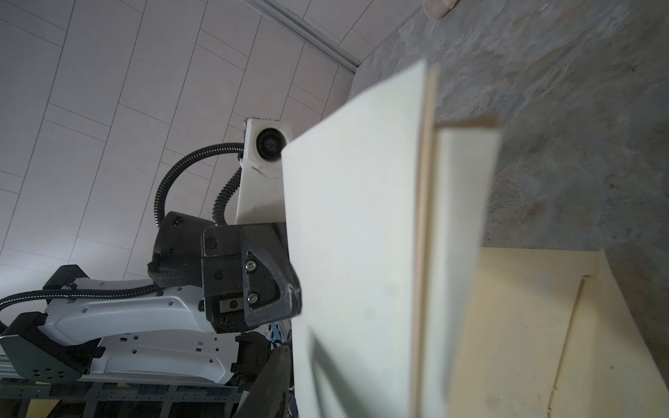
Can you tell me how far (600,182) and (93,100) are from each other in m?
0.91

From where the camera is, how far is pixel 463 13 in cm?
36.6

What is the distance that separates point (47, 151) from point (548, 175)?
3.091 feet

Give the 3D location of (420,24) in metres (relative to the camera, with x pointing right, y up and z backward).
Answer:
(0.196, 0.378, -0.472)

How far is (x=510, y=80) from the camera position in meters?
0.27

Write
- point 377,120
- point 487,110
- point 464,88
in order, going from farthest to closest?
point 464,88 > point 487,110 > point 377,120

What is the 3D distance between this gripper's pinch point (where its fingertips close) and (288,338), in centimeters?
54.4

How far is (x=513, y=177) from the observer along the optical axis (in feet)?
0.77

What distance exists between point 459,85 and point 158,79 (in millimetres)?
708

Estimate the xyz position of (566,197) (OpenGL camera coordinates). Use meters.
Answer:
(0.201, 0.021, -0.193)

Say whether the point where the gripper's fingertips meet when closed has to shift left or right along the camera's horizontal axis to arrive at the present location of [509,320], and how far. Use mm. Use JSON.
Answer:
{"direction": "right", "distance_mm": 163}

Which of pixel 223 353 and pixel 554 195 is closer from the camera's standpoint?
pixel 554 195

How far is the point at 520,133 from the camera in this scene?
0.24 m

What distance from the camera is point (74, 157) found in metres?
0.58

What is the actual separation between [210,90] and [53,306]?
1.934 ft

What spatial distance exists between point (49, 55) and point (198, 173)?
380 millimetres

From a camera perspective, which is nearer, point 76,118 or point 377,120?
point 377,120

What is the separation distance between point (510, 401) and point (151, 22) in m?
0.94

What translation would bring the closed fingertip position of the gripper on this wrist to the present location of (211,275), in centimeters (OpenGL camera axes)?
(-7.9, 1.7, -7.5)

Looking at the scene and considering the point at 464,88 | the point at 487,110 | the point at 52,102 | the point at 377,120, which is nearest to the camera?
the point at 377,120

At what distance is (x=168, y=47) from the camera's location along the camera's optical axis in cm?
61.4

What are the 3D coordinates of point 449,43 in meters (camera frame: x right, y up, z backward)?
(0.204, 0.273, -0.376)

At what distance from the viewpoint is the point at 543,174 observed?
212 mm

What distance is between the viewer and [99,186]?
60.5 cm

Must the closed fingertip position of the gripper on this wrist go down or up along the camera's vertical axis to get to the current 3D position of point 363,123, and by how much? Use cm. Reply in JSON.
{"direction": "up", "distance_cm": 7.0}

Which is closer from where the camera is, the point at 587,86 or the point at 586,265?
the point at 586,265

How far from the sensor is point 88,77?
571mm
